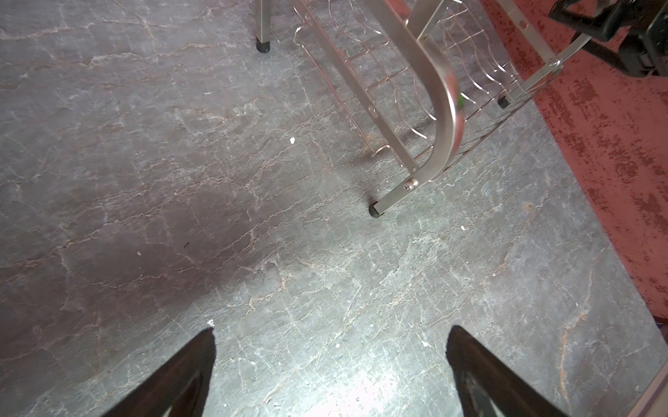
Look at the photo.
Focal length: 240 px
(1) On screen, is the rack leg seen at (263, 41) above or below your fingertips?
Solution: In the picture, the rack leg seen at (263, 41) is above the fingertips.
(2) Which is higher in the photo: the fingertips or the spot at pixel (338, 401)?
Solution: In the photo, the fingertips appear higher than the spot at pixel (338, 401).
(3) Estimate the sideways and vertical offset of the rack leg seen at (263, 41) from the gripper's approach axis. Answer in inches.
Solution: Shift 3.0 in left and 5.0 in up.
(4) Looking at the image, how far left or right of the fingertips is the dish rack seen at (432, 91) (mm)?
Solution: 61 mm right, approximately.
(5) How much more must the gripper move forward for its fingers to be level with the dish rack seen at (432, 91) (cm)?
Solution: Looks like 8.9 cm.
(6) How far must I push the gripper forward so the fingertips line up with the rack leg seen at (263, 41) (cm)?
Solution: 26.4 cm or so.
